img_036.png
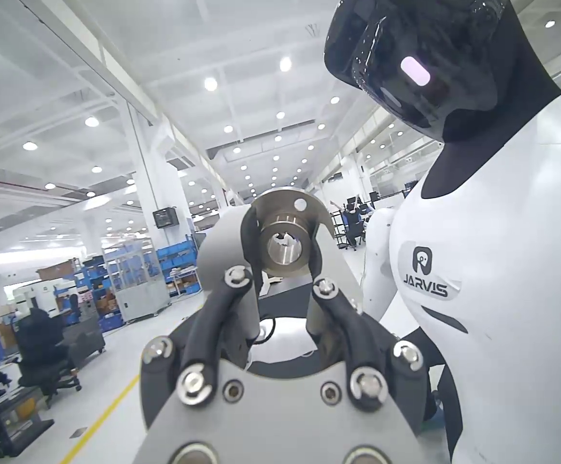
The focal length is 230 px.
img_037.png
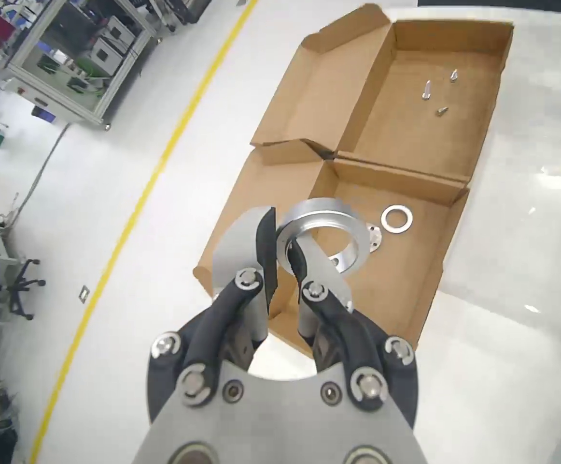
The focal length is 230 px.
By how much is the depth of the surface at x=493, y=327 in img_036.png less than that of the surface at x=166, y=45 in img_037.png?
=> 2.14 m.
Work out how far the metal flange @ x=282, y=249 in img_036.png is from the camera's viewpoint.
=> 0.13 m.
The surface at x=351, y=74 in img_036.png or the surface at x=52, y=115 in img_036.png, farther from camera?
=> The surface at x=52, y=115 in img_036.png.
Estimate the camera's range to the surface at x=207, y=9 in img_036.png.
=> 3.59 m.
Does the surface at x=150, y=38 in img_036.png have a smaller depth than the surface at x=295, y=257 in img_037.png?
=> Nope.
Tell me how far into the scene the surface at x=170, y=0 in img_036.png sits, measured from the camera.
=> 3.31 m.
